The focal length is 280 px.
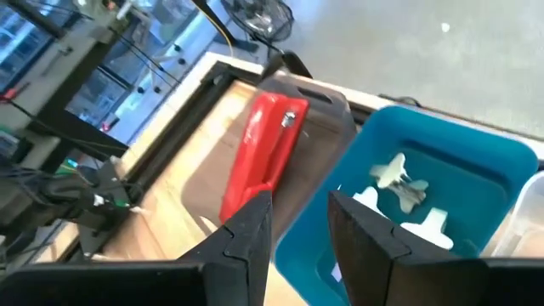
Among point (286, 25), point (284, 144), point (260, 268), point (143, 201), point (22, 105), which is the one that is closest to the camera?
point (260, 268)

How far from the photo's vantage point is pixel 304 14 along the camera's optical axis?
86.85 inches

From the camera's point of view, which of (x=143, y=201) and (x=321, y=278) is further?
(x=143, y=201)

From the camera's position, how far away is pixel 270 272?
0.310 metres

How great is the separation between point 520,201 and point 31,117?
105.6cm

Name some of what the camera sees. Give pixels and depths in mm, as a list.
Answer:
- red stapler (264,148): 314 mm

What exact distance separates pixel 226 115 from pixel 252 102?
176mm

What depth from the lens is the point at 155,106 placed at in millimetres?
2670

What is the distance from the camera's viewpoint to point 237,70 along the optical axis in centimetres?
53.8

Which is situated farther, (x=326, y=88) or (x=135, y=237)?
(x=135, y=237)

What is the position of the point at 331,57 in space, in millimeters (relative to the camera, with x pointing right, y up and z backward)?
(355, 619, -1782)

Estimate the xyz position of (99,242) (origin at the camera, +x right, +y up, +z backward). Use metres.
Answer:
(-0.320, -0.163, -0.490)

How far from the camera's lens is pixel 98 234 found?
500mm

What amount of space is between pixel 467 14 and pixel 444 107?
0.581m

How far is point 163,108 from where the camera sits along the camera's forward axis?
2.131 ft

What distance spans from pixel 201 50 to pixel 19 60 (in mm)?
1409

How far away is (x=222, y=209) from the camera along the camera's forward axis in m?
0.326

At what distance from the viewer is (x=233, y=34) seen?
247.7 cm
